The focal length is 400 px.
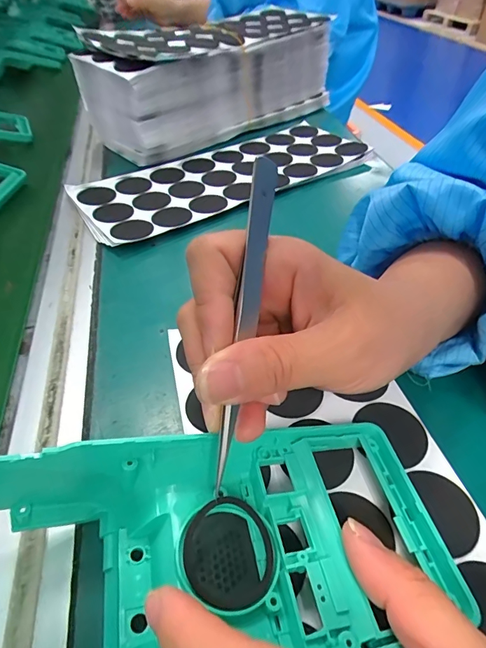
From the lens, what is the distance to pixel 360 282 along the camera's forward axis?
15.8 centimetres

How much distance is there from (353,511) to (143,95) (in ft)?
1.288

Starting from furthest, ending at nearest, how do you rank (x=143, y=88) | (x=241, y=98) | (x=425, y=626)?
(x=241, y=98)
(x=143, y=88)
(x=425, y=626)

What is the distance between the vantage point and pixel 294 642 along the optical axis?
13.3 cm

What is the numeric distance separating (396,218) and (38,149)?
502 millimetres

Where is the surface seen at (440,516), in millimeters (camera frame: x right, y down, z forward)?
(83, 81, 170)

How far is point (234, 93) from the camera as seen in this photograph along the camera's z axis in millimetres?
467

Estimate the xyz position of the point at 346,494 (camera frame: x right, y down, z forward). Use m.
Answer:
(0.045, 0.074, 0.176)

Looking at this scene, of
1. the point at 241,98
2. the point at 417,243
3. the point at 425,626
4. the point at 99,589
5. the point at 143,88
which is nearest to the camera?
the point at 425,626

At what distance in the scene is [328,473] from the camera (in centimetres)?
18.2

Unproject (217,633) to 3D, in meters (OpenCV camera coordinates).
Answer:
(-0.007, 0.079, 0.103)

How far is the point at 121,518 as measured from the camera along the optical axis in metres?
0.167

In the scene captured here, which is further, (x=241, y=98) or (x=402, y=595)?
(x=241, y=98)

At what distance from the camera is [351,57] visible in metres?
0.860

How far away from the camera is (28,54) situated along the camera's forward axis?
0.789 metres

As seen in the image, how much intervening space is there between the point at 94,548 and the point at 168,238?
0.234m

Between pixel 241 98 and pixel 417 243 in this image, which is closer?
pixel 417 243

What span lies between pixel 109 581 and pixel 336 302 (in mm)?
138

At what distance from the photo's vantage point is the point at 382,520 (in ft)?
0.551

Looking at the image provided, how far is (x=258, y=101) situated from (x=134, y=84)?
0.623ft

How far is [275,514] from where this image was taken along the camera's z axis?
157 mm

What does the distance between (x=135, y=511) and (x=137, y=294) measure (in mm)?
164

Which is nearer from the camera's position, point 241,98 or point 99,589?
point 99,589
